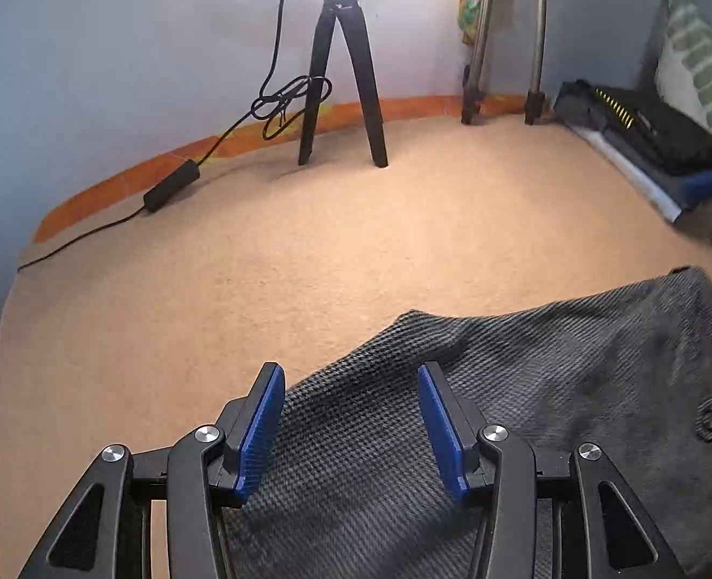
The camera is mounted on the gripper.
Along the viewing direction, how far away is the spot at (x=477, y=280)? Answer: It's about 23.2 cm away.
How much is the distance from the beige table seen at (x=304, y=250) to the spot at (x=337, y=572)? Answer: I'd say 21.8 cm.
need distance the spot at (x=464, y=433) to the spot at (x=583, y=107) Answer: Just about 47.9 cm.
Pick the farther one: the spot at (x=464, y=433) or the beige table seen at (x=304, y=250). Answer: My answer is the beige table seen at (x=304, y=250).
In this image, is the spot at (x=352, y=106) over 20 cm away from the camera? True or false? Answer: true
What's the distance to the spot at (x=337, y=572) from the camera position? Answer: About 12.1 cm from the camera.
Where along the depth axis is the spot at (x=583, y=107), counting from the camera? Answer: About 33.1 cm.
